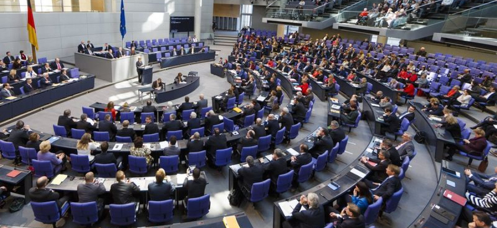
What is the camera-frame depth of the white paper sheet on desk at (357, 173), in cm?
723.8
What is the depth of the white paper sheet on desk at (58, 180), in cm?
657.8
